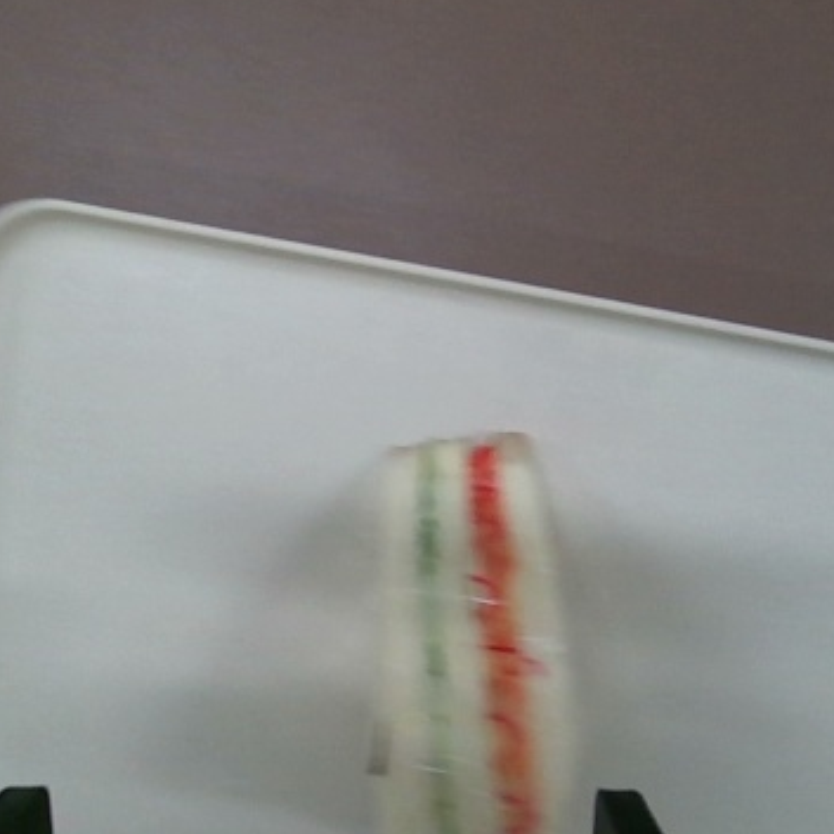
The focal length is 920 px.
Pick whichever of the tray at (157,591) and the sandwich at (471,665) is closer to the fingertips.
sandwich
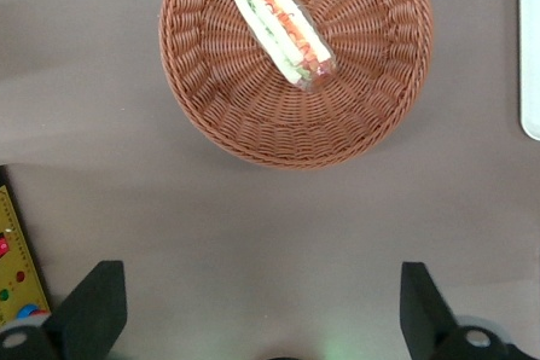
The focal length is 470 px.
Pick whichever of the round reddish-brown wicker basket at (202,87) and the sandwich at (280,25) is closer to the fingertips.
sandwich
